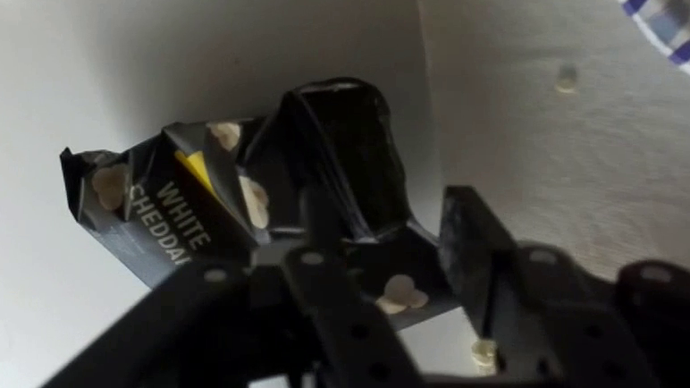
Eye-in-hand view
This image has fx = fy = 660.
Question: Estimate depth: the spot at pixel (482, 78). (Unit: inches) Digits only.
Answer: 9.3

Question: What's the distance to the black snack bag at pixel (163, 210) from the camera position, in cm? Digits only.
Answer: 23.6

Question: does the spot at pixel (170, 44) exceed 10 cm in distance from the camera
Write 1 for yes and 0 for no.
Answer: 1

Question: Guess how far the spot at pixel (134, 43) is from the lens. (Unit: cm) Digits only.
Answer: 27.3

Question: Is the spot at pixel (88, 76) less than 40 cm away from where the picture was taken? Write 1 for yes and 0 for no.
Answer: 1

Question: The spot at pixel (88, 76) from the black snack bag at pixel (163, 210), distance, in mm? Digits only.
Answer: 96

